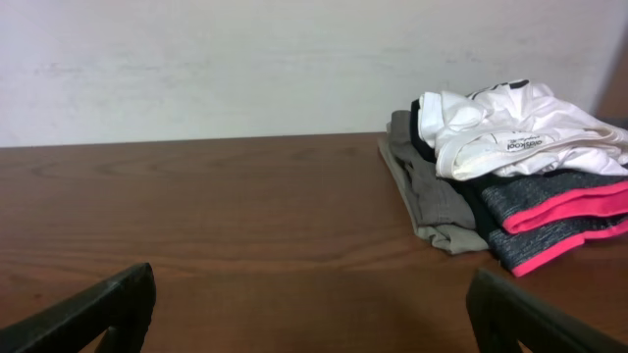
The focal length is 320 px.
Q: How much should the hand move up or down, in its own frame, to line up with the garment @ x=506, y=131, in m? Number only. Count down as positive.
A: 0.034
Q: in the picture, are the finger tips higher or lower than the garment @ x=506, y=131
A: lower
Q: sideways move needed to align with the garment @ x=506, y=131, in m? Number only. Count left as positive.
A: -0.223
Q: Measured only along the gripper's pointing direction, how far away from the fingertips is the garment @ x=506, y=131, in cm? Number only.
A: 28.1
